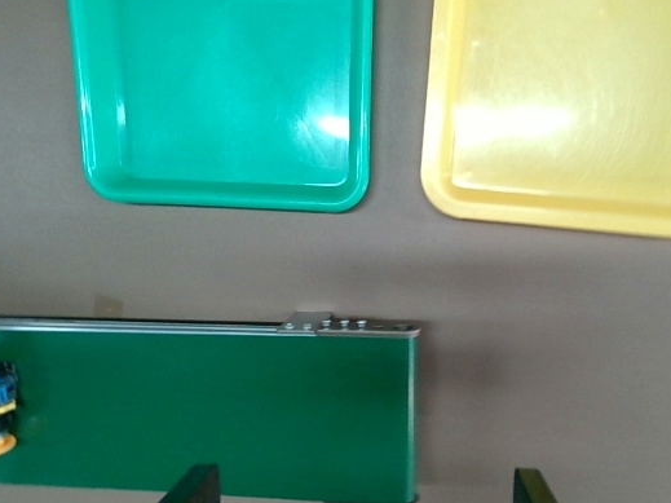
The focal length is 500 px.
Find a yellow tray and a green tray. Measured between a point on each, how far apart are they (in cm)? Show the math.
Yellow tray: pixel (591, 107), depth: about 41.1 cm
Green tray: pixel (224, 95), depth: about 43.2 cm
Offset across the image: about 31.2 cm
Depth offset = 43.2 - 41.1 = 2.1 cm
Distance = sqrt(offset across the image^2 + depth offset^2) = sqrt(31.2^2 + 2.1^2) = 31.3 cm
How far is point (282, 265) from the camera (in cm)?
46.2
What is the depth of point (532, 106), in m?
0.415
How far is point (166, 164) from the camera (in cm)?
44.9
